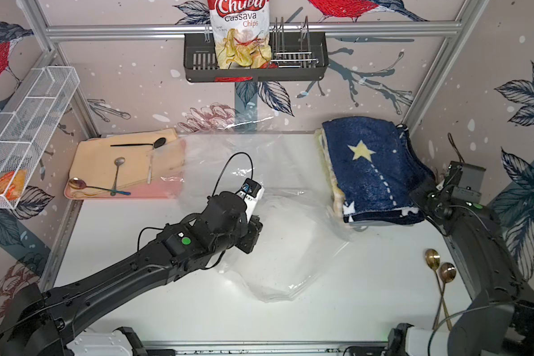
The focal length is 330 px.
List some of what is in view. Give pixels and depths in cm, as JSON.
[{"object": "black spoon", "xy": [159, 142], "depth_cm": 120.6}, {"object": "gold spoon pair", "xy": [432, 257], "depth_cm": 89.9}, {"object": "pink tray", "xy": [146, 163], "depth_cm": 114.6}, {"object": "red Chuba chips bag", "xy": [239, 14], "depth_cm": 83.2}, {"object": "silver white-handled spoon", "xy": [152, 150], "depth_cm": 117.0}, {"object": "beige wooden cutting board", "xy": [148, 155], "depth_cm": 116.7}]
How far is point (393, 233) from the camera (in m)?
0.97
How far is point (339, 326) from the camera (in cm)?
81.9
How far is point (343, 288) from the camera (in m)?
0.85
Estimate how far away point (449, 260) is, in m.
0.92
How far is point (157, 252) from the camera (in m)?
0.53
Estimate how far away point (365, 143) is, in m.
0.96
